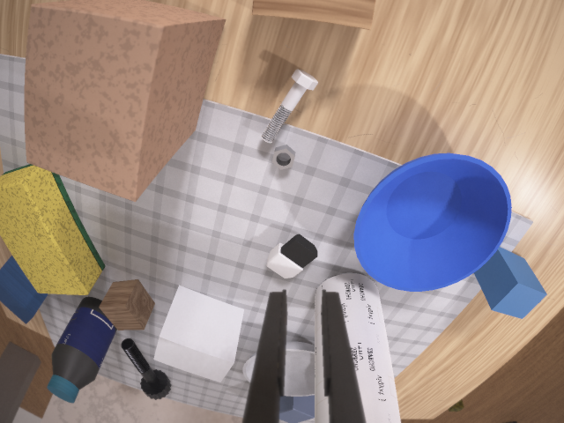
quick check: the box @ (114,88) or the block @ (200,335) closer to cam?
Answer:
the box
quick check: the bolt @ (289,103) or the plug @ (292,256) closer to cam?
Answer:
the bolt
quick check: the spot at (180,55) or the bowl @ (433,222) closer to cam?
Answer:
the spot at (180,55)
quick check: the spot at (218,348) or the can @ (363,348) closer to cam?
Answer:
the can @ (363,348)
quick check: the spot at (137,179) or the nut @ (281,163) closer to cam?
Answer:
the spot at (137,179)
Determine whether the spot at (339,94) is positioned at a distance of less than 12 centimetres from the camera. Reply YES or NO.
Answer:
NO
